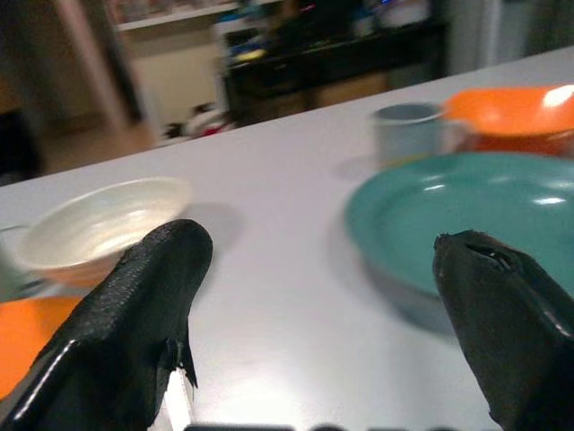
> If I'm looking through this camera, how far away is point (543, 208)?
32.6cm
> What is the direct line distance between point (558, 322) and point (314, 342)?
20.7cm
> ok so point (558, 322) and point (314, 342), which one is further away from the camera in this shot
point (314, 342)
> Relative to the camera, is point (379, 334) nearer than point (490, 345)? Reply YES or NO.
NO
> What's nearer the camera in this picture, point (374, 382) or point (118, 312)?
point (118, 312)
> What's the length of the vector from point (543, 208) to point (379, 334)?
20.1cm
